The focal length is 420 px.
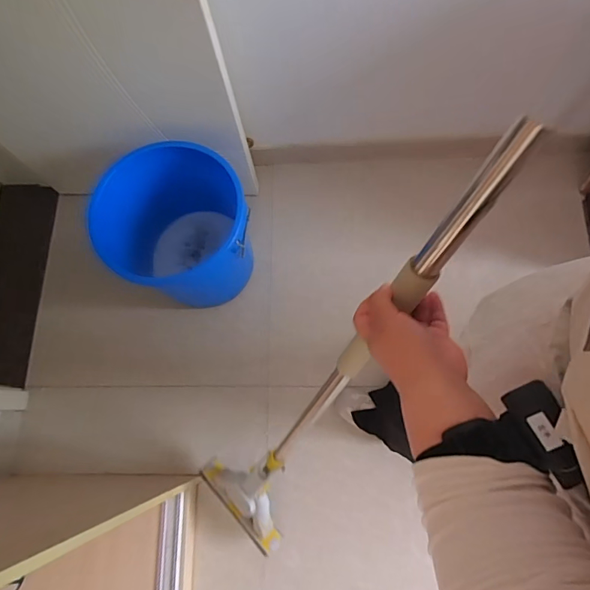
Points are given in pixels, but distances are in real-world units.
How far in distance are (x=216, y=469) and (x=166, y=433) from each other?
258 millimetres

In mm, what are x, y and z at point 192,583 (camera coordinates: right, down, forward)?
(-279, 786, 1139)

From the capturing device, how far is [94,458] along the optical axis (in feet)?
4.06

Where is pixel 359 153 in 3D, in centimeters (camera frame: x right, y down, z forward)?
(22.6, -49.6, 146.1)

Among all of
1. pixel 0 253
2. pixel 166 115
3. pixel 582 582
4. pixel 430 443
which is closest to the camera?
pixel 582 582

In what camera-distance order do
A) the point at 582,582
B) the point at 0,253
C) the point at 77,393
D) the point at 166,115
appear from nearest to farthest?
1. the point at 582,582
2. the point at 166,115
3. the point at 77,393
4. the point at 0,253

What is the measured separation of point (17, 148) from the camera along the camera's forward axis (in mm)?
1206

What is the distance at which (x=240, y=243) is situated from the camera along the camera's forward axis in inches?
41.80

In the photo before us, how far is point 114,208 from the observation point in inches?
43.73

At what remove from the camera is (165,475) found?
1.22 meters

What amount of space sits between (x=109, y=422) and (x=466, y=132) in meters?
1.39

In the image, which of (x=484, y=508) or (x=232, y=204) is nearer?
(x=484, y=508)

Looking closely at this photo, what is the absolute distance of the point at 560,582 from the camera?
23.2cm

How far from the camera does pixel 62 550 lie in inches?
22.12

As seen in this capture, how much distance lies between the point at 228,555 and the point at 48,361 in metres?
0.80

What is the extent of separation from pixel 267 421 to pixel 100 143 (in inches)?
37.60

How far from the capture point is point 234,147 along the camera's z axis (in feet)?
4.19

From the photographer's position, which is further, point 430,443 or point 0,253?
point 0,253

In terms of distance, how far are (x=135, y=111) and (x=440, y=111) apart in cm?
83.9

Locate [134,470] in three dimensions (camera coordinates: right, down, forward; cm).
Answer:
(-47.1, 51.7, 122.7)

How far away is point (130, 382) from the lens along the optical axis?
130.8cm

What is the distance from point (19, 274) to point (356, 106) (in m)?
1.27

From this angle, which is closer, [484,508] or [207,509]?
[484,508]
